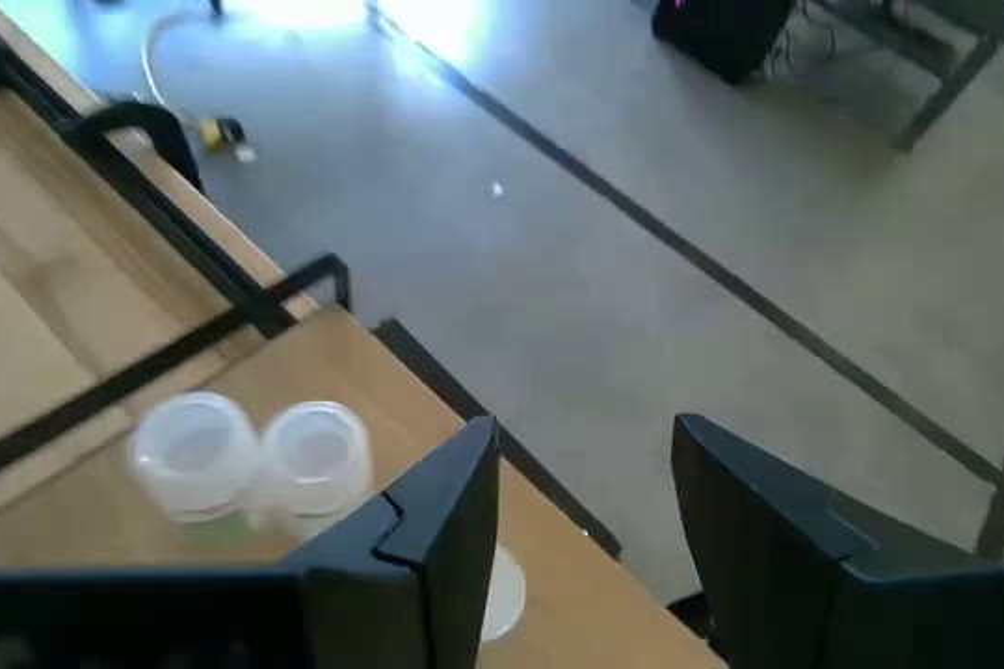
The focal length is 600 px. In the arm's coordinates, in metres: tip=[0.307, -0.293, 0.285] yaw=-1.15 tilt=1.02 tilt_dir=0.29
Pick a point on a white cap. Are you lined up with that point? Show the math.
White cap: pixel (194, 445)
Going straight down, the gripper lands at: (515, 570)
Gap right in the image ≈ -0.097 m
Gap up in the image ≈ 0.029 m
Image right, in the arm's axes = (cos(yaw), sin(yaw)) = (cos(-1.15), sin(-1.15)) = (0.408, -0.913)
Image up, in the arm's axes = (-sin(yaw), cos(yaw)) = (0.913, 0.408)
Move = gap right × image right + gap up × image up = -0.097 × (0.408, -0.913) + 0.029 × (0.913, 0.408) = (-0.013, 0.100) m
New position = tip + move = (0.307, -0.293) + (-0.013, 0.100) = (0.294, -0.193) m
Distance to move = √((-0.013)² + 0.100²) = 0.101 m
Lined up (within 0.02 m)? 0.101 ≥ 0.02, so no
